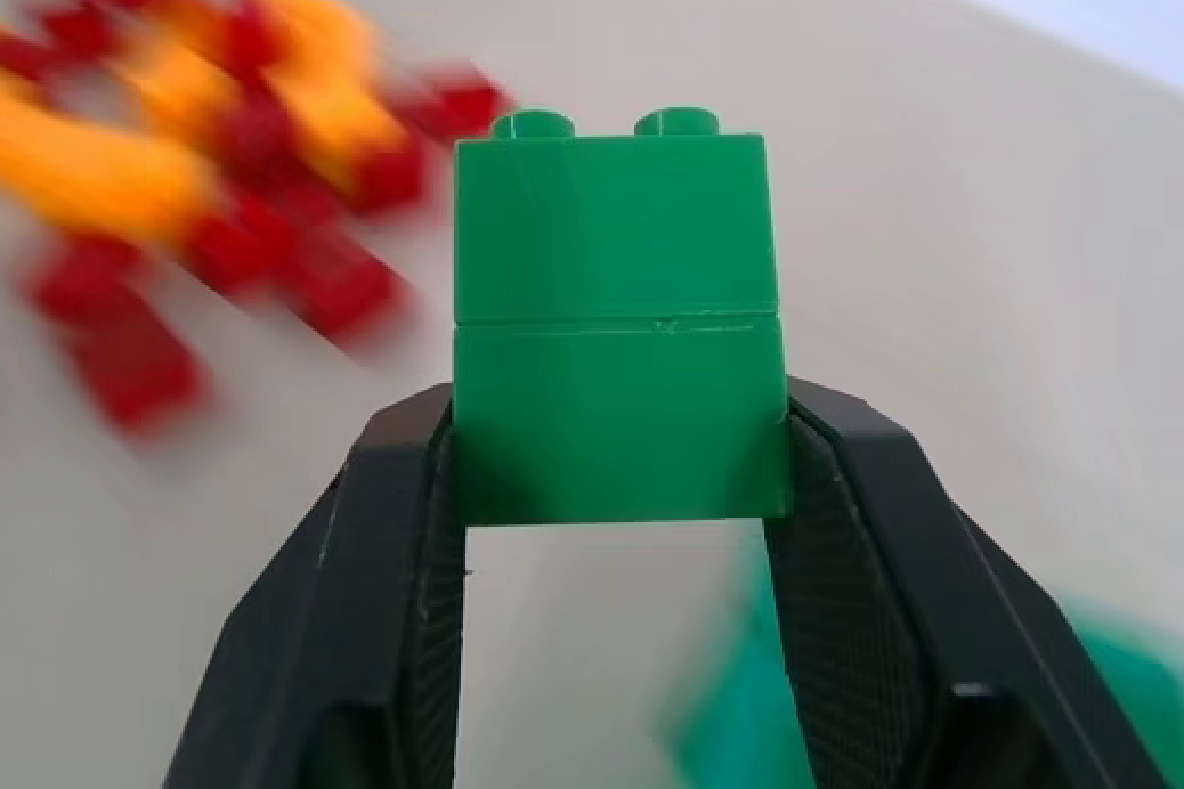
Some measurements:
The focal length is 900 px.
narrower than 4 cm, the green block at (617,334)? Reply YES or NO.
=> YES
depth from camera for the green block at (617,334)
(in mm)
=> About 88 mm.
